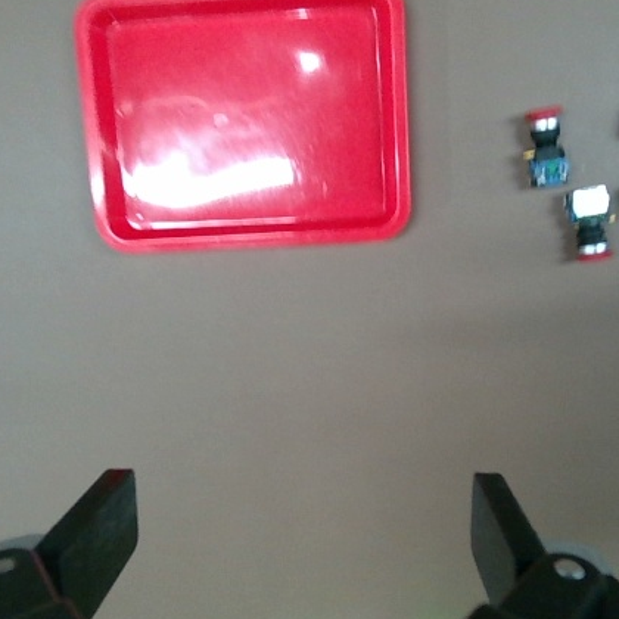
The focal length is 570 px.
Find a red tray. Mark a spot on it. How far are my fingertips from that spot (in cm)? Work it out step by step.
Where the fingertips would meet: pixel (304, 506), depth ≈ 16.4 cm
Red tray: pixel (245, 103), depth ≈ 60.7 cm
Forward = object depth - fingertip depth = 60.7 - 16.4 = 44.3 cm
Right of the fingertips ≈ -9.1 cm
Down from the fingertips ≈ -26.1 cm
Total distance = sqrt(forward^2 + right^2 + down^2) = sqrt(44.3^2 + (-9.1)^2 + (-26.1)^2) = 52.2 cm
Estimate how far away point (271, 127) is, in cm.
61.0
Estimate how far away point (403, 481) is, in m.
0.669
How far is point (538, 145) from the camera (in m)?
0.584
